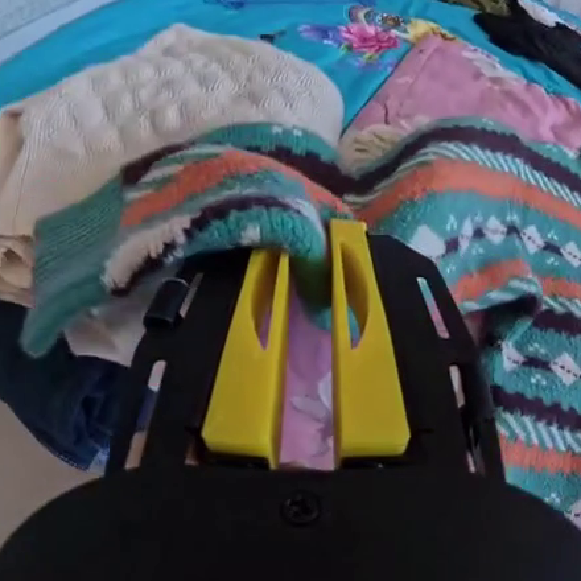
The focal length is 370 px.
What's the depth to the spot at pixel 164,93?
about 0.248m
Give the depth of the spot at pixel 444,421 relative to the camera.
about 0.068m
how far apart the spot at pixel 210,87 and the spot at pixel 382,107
about 0.306m
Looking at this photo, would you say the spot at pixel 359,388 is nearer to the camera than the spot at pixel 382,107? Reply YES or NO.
YES
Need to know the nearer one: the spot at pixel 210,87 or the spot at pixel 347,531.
the spot at pixel 347,531
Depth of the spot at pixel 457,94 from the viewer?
about 0.510m
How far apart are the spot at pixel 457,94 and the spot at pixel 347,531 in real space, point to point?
about 0.637m
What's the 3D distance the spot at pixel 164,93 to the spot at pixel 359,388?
about 0.266m
